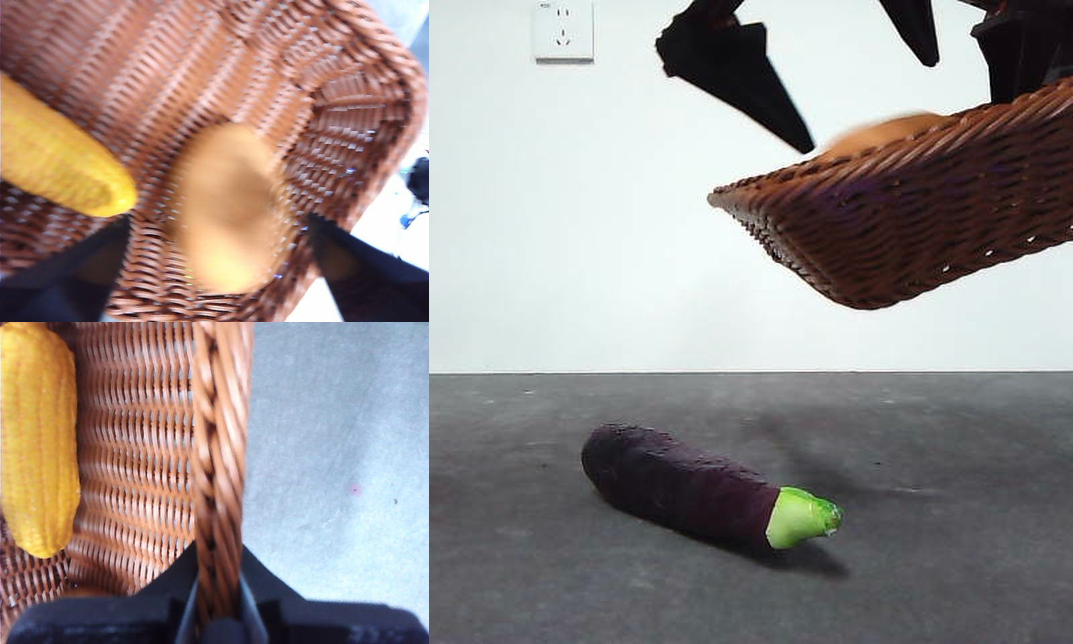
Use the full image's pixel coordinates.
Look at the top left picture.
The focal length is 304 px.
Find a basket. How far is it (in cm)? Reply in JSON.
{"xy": [334, 101], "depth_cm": 23.1}
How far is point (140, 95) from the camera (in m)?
0.189
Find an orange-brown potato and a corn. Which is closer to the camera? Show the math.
Orange-brown potato: at (231, 208), depth ≈ 19.7 cm
Corn: at (60, 153), depth ≈ 15.9 cm
Compare the depths: 15.9 < 19.7
Answer: corn
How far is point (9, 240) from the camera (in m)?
0.170
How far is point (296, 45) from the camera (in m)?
0.206
